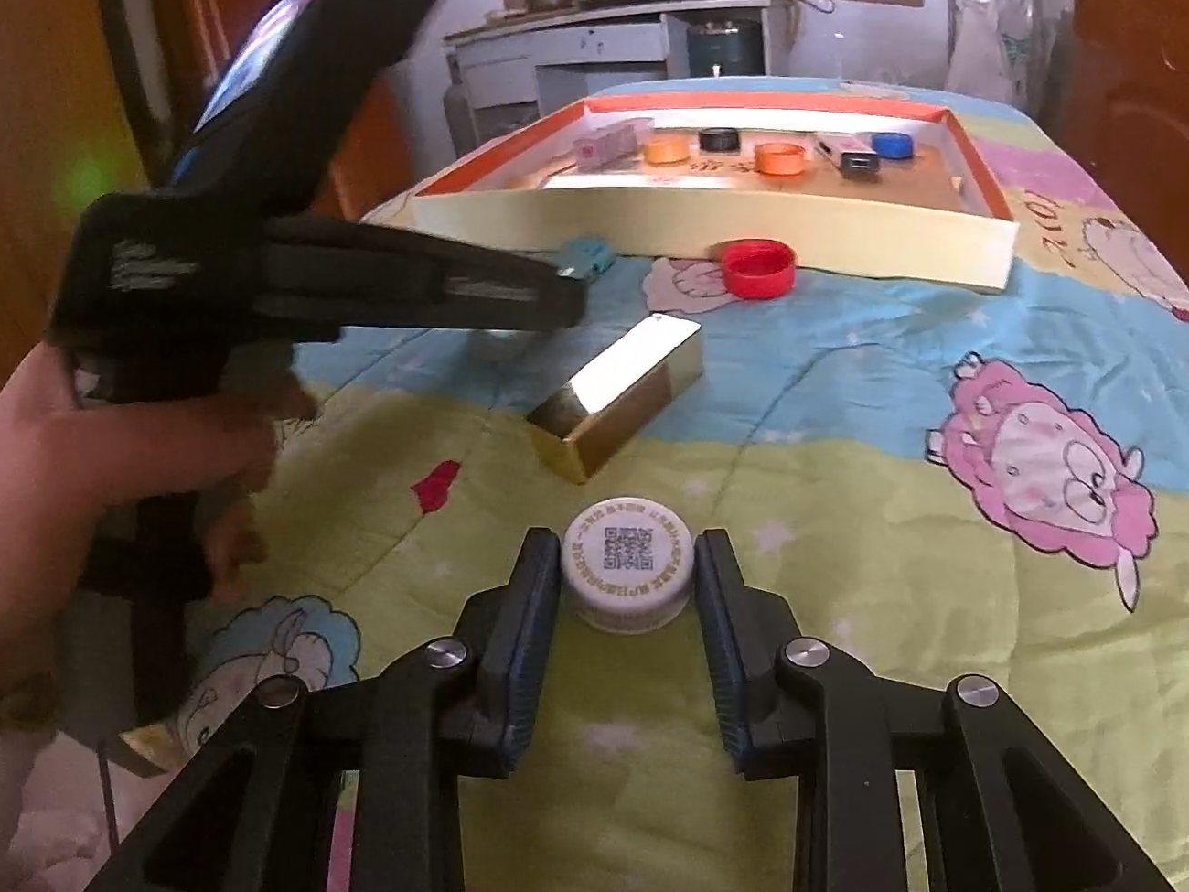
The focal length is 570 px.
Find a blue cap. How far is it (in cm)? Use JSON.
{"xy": [894, 145], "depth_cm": 31.8}
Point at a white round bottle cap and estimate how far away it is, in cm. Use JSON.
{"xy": [624, 554], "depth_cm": 11.5}
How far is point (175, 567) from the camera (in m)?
0.10
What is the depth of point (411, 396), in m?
0.20
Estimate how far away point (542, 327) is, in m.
0.14
